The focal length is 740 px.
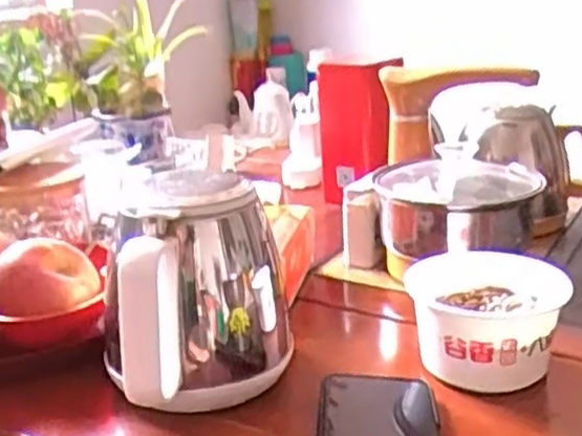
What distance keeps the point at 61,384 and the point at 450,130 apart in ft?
1.771

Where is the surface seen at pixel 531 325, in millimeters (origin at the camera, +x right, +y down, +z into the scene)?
(164, 73, 506)

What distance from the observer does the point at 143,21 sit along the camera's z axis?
0.969 metres

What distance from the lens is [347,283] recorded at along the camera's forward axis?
728mm

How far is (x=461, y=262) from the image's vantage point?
1.942ft

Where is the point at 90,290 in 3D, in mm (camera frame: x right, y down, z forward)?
(-152, 55, 568)

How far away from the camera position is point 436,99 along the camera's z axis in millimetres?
814

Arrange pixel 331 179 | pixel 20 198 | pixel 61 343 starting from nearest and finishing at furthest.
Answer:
pixel 61 343 < pixel 20 198 < pixel 331 179

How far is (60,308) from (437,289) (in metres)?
0.289

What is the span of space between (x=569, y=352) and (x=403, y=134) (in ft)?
1.127

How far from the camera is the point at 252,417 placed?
51.3 centimetres

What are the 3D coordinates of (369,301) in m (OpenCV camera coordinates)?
(0.076, 0.080, 0.715)

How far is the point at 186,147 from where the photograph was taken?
1.102m

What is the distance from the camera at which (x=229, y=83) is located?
7.691ft

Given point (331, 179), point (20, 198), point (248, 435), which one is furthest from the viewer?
point (331, 179)

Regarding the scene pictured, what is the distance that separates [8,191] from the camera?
670 mm

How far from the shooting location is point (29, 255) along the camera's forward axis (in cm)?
54.9

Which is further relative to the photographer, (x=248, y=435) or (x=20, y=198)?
(x=20, y=198)

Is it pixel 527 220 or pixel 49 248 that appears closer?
pixel 49 248

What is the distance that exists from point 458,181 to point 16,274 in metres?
0.425

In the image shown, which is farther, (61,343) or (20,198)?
(20,198)

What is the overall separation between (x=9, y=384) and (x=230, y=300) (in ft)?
0.582

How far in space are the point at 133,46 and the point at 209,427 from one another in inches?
28.20
